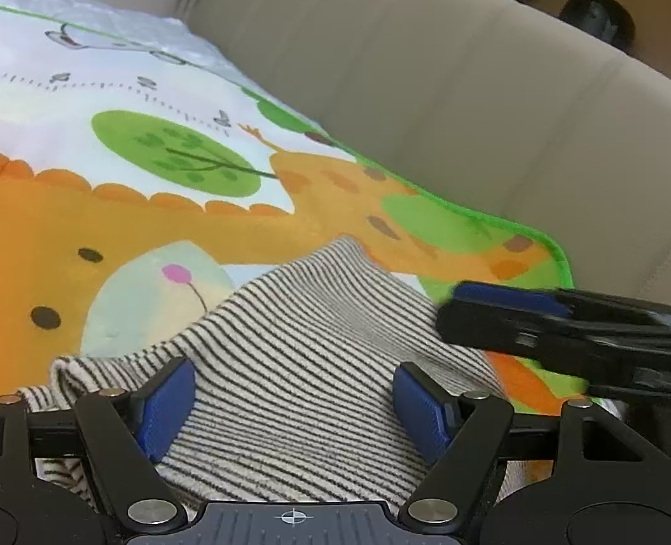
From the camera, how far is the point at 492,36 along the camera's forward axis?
57.2 cm

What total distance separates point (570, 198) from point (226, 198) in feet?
1.262

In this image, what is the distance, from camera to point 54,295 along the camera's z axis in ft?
0.654

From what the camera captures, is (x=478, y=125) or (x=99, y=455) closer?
(x=99, y=455)

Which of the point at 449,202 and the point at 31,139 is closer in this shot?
the point at 31,139

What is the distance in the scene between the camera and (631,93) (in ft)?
1.467

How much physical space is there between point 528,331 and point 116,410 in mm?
140

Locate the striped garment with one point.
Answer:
[316, 334]

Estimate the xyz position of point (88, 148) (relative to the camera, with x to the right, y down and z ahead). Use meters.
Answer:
(-0.184, -0.093, 0.314)

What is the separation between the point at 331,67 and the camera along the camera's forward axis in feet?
2.539

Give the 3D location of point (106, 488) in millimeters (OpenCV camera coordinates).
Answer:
(-34, 33, 61)

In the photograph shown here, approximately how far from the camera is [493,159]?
1.871 feet

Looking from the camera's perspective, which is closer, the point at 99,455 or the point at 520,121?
the point at 99,455

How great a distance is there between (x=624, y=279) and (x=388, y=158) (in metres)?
0.376

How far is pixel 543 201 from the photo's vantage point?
0.523 metres

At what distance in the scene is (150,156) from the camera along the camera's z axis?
0.363 meters

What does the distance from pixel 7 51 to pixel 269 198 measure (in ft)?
1.199

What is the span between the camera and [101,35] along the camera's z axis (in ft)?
1.959
